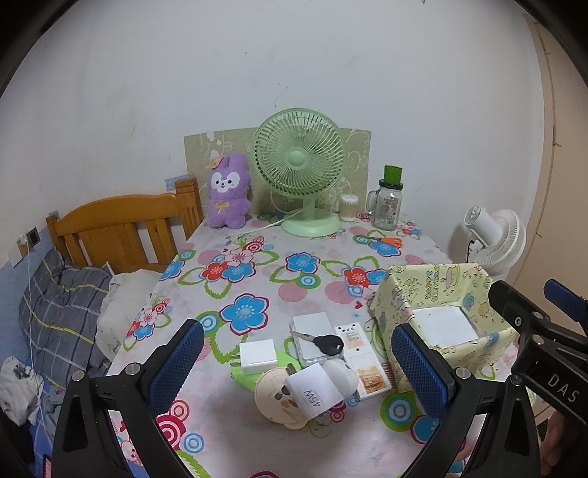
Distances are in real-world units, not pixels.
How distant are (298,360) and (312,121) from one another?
0.448 m

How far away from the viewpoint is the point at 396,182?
22.09 inches

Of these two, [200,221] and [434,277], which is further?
[200,221]

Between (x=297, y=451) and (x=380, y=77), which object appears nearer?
(x=297, y=451)

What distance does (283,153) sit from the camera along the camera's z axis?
45.1 cm

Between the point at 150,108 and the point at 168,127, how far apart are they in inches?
4.43

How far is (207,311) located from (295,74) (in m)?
0.670

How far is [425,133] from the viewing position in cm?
60.4

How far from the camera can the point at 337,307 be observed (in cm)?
37.7

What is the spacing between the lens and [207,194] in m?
0.696

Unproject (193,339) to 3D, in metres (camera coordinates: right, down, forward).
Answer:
(-0.049, 0.039, 0.095)

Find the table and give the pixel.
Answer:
(257,272)

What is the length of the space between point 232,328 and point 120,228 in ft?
2.378

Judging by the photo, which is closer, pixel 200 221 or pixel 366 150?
pixel 366 150

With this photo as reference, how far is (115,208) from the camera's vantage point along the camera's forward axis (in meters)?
0.641

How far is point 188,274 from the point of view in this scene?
17.93 inches

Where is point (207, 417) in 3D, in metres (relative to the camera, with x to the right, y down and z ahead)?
(-0.109, 0.195, 0.209)

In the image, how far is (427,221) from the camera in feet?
2.564
